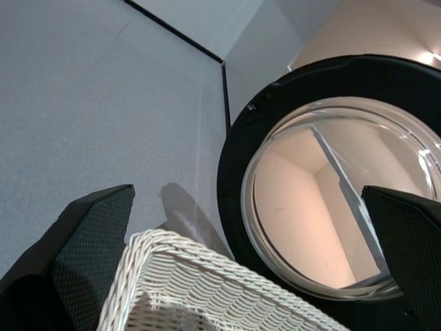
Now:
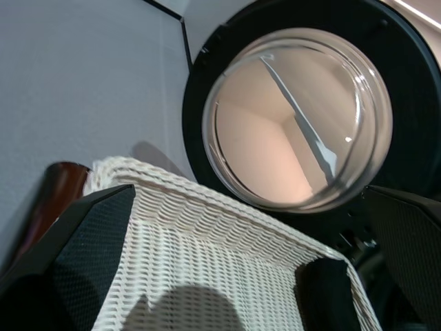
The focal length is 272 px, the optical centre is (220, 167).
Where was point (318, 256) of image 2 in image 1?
out of view
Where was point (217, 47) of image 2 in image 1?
[264, 105]
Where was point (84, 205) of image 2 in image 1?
on the gripper
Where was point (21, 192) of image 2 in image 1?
[47, 224]
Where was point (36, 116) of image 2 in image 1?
[75, 147]
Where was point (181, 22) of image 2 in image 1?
[222, 65]
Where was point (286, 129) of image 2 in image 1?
[333, 201]
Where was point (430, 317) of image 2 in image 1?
on the gripper
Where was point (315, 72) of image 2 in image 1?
[373, 145]
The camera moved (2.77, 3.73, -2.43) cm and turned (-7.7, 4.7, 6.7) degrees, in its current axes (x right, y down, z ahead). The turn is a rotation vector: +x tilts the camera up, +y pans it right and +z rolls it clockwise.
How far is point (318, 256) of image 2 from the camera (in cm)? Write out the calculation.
Match in image 1: out of view, so can't triangulate
Estimated depth ≈ 40.3 cm
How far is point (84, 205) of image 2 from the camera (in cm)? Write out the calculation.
Match in image 1: it moves with the camera, so can't triangulate
Estimated depth ≈ 8.1 cm
